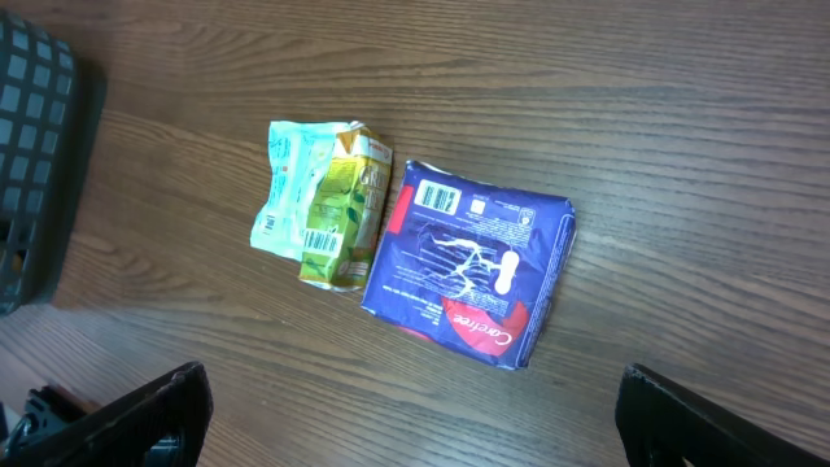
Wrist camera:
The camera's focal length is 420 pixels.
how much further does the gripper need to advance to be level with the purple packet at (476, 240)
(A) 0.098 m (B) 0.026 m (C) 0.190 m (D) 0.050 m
C
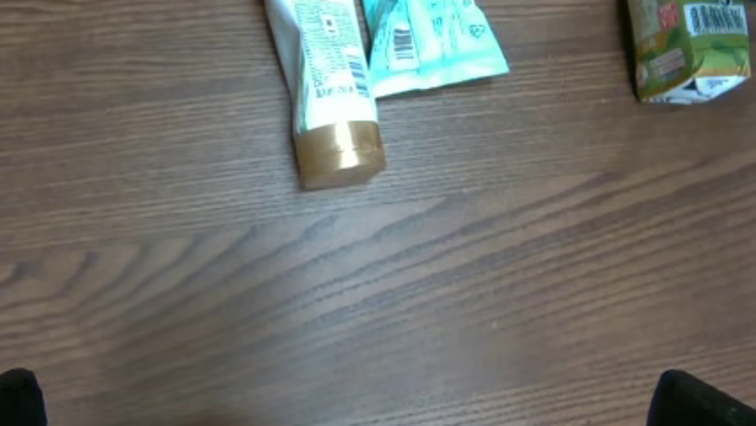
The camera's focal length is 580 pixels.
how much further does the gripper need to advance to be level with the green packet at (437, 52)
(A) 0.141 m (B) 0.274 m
B
